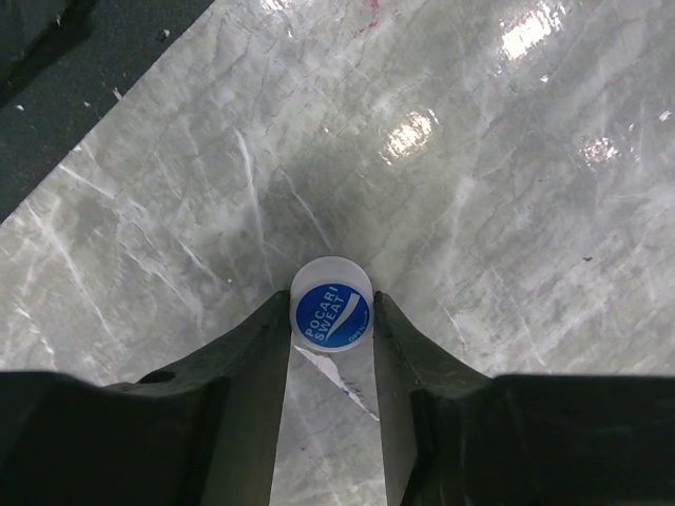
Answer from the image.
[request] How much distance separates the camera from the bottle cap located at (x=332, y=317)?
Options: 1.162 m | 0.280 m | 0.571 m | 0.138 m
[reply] 0.138 m
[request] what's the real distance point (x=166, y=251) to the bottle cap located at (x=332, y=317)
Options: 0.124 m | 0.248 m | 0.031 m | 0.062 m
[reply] 0.062 m
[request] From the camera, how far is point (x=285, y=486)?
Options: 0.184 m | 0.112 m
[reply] 0.184 m
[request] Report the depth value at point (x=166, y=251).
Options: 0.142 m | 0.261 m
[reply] 0.142 m
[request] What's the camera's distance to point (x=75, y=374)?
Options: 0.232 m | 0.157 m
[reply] 0.157 m
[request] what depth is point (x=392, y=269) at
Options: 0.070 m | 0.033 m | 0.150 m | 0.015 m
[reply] 0.150 m
